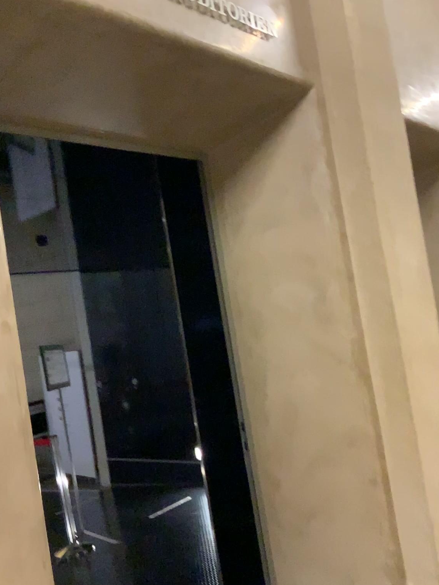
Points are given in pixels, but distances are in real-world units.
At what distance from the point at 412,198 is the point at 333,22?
0.99 m

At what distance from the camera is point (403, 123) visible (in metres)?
3.84

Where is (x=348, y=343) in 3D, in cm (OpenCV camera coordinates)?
(63, 25, 300)

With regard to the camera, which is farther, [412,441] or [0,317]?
[412,441]

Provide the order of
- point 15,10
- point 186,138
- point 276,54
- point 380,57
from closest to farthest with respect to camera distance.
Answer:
point 15,10
point 276,54
point 186,138
point 380,57

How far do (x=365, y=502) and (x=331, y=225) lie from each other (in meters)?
1.36

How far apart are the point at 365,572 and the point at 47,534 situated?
6.40 feet

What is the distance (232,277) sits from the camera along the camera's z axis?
3.23 metres

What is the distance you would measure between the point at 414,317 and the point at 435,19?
2.70 metres

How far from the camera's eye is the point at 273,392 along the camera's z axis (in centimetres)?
315

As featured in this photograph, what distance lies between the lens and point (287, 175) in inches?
121

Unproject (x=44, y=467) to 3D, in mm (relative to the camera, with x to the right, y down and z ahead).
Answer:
(-463, 465, 1625)

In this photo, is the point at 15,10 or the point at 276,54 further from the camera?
the point at 276,54

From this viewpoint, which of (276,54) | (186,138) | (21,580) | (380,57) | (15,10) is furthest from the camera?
(380,57)

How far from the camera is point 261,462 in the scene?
3194 millimetres

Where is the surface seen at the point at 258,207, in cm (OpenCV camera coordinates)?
(20, -44, 316)

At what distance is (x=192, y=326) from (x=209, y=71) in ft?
4.63

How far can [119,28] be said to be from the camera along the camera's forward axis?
6.77 ft

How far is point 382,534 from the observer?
117 inches

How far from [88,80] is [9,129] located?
1.26ft

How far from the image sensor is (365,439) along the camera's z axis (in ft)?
9.74

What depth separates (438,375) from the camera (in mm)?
3209

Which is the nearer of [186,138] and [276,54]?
[276,54]
